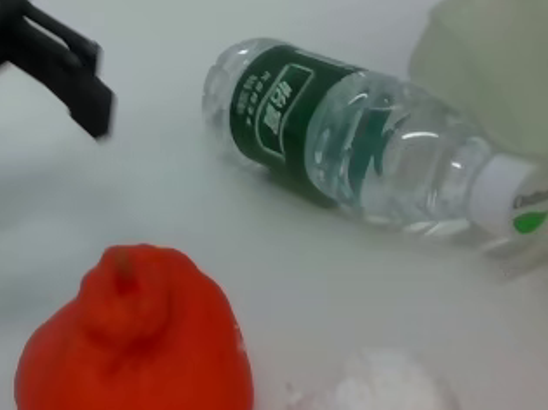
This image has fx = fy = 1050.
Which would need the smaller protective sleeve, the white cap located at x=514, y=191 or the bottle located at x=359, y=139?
the white cap
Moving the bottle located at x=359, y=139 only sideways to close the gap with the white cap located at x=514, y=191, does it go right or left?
right
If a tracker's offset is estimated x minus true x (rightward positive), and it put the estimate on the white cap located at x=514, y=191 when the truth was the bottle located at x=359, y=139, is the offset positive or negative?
positive
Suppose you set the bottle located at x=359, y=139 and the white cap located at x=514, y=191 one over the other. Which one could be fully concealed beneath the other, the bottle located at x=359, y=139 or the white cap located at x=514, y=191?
the white cap
